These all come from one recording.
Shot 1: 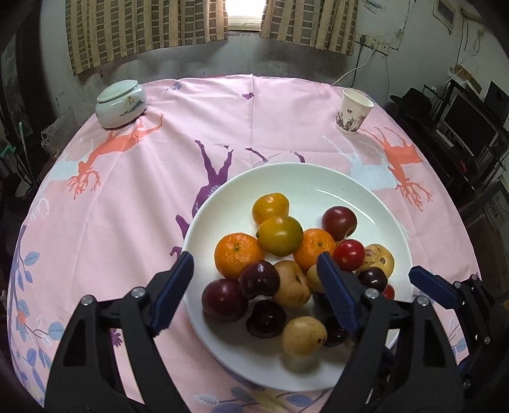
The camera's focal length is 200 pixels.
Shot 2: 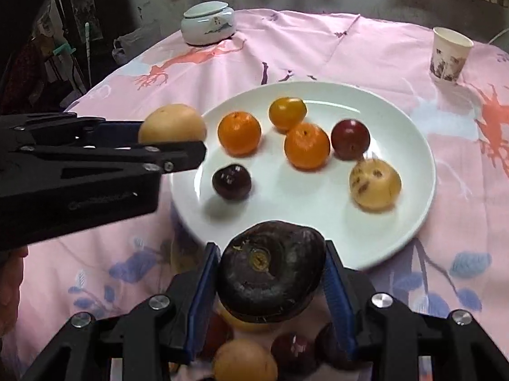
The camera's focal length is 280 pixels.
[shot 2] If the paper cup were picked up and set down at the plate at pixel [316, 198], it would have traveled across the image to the left.
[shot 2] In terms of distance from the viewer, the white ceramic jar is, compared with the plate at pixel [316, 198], farther.
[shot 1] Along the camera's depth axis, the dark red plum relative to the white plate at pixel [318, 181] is closer.
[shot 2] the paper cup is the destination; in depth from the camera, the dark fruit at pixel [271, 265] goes farther
